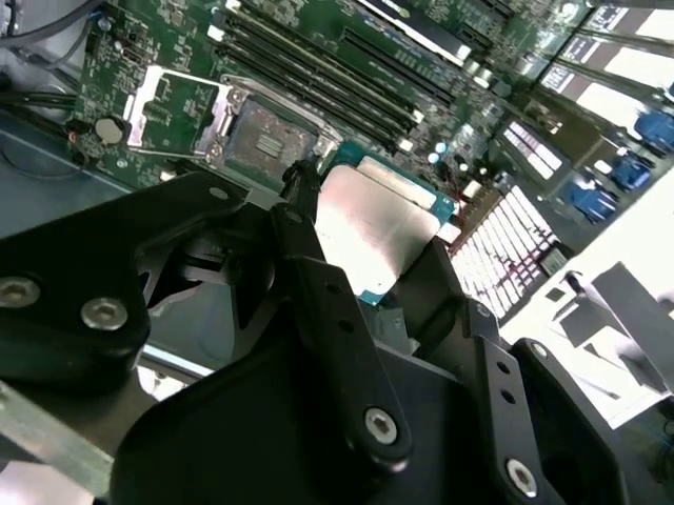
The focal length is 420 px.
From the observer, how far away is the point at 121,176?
34.5 centimetres

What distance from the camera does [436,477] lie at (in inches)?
2.64

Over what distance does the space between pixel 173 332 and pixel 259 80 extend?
0.18 meters

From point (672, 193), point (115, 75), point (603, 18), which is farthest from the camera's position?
point (115, 75)

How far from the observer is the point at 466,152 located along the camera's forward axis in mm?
322

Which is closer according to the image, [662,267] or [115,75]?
[115,75]

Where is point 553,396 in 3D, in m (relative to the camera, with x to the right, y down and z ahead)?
(0.054, 0.037, 0.103)

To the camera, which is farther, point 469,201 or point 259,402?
point 469,201

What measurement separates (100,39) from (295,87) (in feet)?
0.46

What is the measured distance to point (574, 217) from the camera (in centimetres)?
21.9

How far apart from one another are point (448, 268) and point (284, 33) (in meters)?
0.22

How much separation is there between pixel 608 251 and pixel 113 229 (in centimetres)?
19.9

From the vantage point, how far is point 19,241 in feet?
0.22

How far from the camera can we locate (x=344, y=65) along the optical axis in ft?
0.95

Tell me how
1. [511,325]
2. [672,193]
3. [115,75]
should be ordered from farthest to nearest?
[115,75] > [511,325] > [672,193]

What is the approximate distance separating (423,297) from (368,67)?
0.21 metres

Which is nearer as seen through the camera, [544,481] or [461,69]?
[544,481]

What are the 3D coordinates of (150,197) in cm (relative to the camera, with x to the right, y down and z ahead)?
(-4.2, -1.2, 9.3)

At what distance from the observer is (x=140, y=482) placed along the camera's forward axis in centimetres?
5.0

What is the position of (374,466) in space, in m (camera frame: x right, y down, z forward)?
(0.005, 0.030, 0.058)

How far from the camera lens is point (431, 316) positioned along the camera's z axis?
0.443 feet

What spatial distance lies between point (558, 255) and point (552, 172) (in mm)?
50

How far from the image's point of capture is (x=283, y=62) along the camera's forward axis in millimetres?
290
